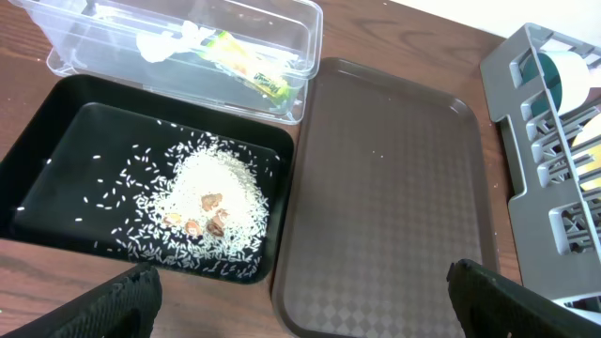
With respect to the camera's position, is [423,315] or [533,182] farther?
[533,182]

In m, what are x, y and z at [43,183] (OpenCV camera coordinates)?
(-0.274, 0.015, 0.318)

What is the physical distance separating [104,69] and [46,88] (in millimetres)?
71

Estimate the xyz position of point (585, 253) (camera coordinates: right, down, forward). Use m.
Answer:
(0.340, 0.102, 0.364)

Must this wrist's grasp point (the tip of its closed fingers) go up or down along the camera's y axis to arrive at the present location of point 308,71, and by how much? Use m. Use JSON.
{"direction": "up", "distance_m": 0.145}

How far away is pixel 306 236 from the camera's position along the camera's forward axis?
1.217 ft

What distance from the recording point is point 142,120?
14.79 inches

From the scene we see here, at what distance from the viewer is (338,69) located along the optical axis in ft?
1.638

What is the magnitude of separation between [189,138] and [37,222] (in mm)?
174

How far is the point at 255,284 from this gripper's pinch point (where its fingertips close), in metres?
0.262

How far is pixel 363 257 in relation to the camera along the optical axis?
0.379m

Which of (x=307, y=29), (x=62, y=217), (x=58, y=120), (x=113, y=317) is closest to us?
(x=113, y=317)

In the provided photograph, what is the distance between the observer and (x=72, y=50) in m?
0.345

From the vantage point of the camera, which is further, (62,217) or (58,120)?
(58,120)

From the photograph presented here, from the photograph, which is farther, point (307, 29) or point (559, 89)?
point (559, 89)

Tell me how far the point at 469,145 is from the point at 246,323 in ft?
1.428

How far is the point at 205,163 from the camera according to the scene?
371 mm

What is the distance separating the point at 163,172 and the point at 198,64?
0.433 feet

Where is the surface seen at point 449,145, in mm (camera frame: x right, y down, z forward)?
(239, -39, 496)

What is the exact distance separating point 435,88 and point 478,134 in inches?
4.23

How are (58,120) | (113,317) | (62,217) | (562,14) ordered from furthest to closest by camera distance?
(562,14) > (58,120) > (62,217) > (113,317)

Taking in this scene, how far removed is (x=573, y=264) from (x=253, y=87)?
454mm

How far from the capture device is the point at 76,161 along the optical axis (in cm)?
33.6

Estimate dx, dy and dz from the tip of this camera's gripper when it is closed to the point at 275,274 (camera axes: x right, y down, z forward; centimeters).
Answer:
(-3.0, 8.4, 24.5)

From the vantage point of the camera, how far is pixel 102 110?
369mm

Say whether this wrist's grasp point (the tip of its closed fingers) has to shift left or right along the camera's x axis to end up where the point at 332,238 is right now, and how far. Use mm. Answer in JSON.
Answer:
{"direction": "right", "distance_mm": 38}

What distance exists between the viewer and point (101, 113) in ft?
1.202
